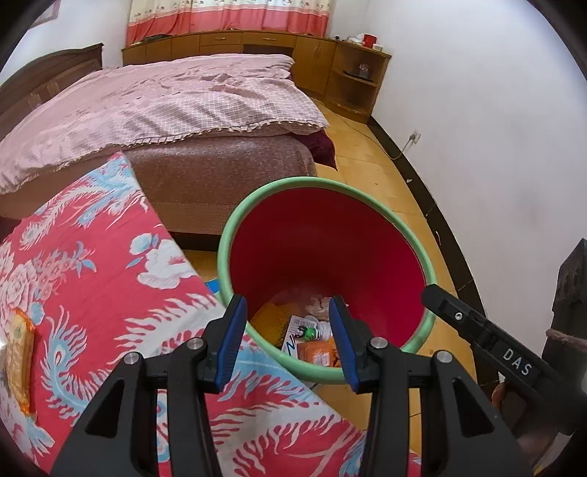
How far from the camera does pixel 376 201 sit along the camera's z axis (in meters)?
0.290

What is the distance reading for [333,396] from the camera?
0.496 metres

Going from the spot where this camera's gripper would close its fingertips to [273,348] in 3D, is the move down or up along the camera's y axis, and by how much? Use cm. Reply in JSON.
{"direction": "down", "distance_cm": 4.6}

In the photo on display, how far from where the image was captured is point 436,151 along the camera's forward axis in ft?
3.494

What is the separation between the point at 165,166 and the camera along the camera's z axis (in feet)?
1.610

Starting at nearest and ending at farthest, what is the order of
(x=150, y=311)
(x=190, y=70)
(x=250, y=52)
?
(x=150, y=311), (x=190, y=70), (x=250, y=52)

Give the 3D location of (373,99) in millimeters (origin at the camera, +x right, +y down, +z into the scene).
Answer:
(791, -1375, 1739)

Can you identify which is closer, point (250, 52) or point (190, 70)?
point (190, 70)

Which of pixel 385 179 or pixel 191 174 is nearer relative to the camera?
pixel 191 174

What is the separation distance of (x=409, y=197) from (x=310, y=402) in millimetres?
1431

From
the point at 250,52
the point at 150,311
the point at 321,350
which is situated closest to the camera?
the point at 150,311

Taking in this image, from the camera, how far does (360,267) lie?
0.359 metres

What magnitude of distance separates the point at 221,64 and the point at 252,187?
110.2cm

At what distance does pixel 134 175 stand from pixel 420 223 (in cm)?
131.3

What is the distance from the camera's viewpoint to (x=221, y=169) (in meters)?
0.523

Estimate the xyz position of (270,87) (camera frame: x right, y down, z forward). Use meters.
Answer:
(-0.062, -0.464, 0.557)

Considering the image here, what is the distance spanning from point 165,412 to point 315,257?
32.5 cm

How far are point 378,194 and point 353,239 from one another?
3.356ft

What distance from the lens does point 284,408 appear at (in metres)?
0.118

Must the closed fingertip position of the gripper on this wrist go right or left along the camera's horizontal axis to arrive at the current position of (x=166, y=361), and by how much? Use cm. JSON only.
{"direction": "left", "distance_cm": 4.8}

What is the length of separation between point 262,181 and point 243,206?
0.340 metres

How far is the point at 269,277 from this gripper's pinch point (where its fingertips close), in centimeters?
25.7

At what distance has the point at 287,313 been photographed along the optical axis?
403 millimetres

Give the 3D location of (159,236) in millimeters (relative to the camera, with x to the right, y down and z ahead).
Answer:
(-124, -6, 187)

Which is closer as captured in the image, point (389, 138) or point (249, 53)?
point (389, 138)

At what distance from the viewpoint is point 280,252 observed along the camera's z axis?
359 millimetres

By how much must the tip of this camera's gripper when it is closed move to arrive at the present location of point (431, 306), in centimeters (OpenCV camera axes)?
(10.4, 1.2, 0.8)
